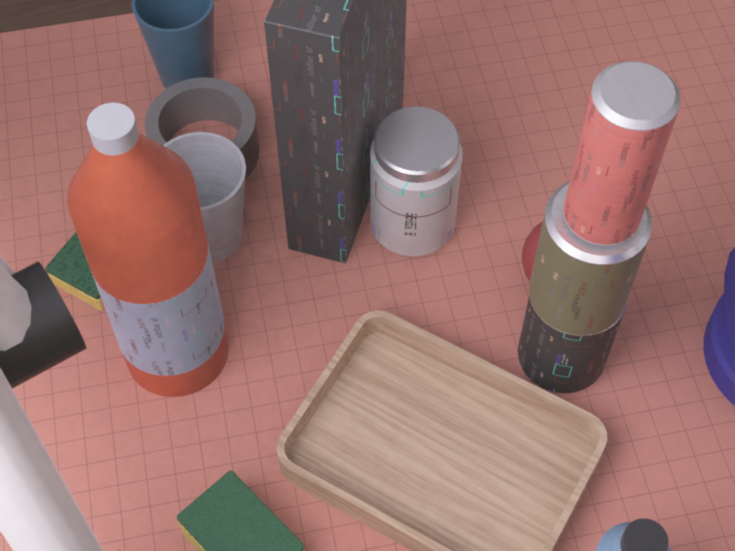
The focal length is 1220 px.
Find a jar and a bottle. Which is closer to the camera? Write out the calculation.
Jar: pixel (415, 180), depth ≈ 98.6 cm
Bottle: pixel (148, 255), depth ≈ 83.0 cm
Compare the depths: 83.0 < 98.6
Closer: bottle
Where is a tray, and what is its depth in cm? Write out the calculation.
Position in the image: (438, 444)
Edge pixels: (312, 387), (570, 516)
Size in the image = √((570 − 312)² + (516 − 387)²) = 288 px
Actual size ≈ 22.6 cm
Depth = focal length × actual size / size in the image = 1220 × 22.6 / 288 = 95.7 cm
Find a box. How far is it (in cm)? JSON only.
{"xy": [331, 110], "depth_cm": 90.1}
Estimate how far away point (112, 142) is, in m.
0.766
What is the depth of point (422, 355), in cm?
103.1
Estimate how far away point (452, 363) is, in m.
1.018
